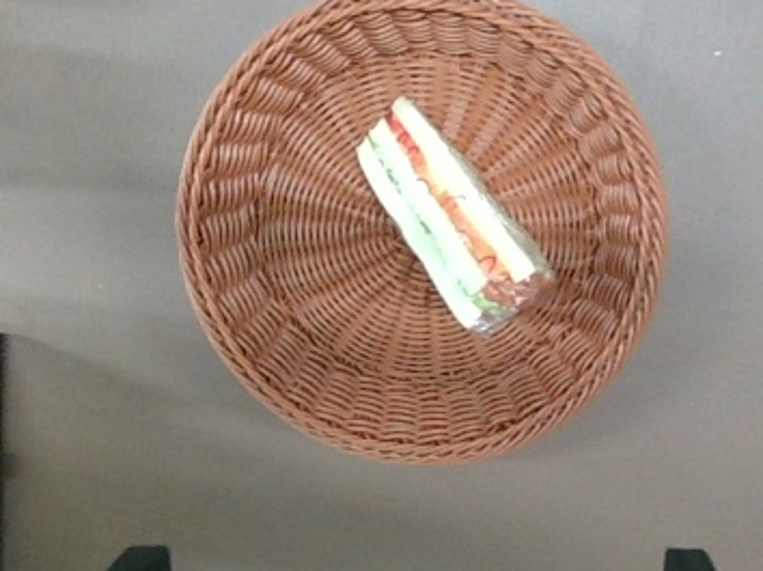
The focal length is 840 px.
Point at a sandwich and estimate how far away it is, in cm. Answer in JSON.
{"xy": [453, 216], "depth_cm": 45.3}
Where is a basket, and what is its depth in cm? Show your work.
Position in the image: (298, 304)
Edges: (250, 49), (594, 393)
Span in the image = √((594 − 250)² + (393 − 49)²) = 486 px
Actual span ≈ 28.9 cm
Depth = focal length × actual span ÷ span in the image = 840 × 28.9 ÷ 486 = 50.0 cm
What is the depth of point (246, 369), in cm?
52.0
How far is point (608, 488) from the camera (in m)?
0.60
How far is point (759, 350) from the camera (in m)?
0.58
